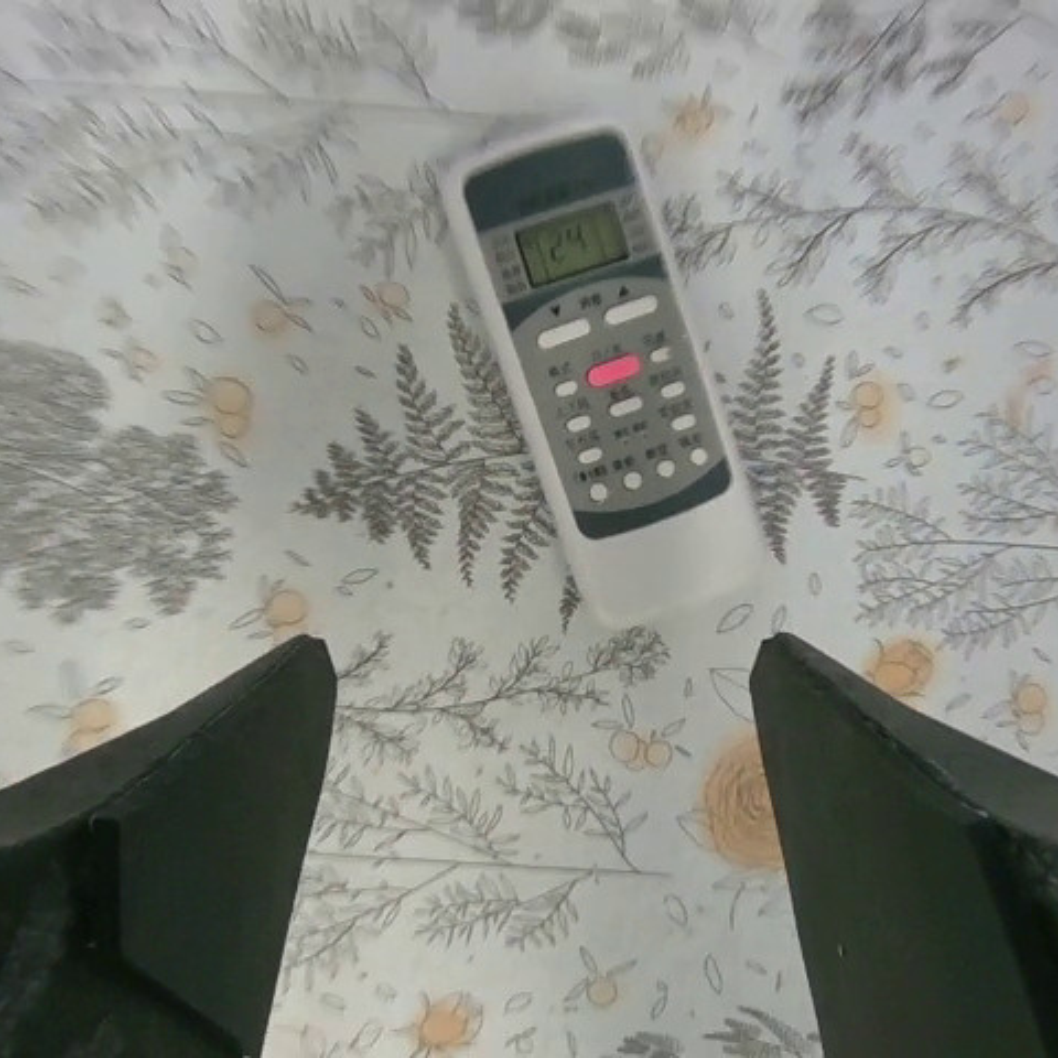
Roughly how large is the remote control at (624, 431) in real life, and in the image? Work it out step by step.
True span ≈ 13.2 cm
Edge pixels: (524, 136), (684, 605)
Span in pixels = √((684 − 524)² + (605 − 136)²) = 496 px
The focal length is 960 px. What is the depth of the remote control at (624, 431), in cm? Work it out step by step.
Depth = focal length × true span ÷ span in pixels = 960 × 13.2 ÷ 496 = 25.5 cm
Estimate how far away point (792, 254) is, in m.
0.274
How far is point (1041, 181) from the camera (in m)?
0.281
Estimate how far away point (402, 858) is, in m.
0.276
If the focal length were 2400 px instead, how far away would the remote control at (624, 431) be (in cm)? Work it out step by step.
Depth = focal length × true span ÷ span in pixels = 2400 × 13.2 ÷ 496 = 63.9 cm
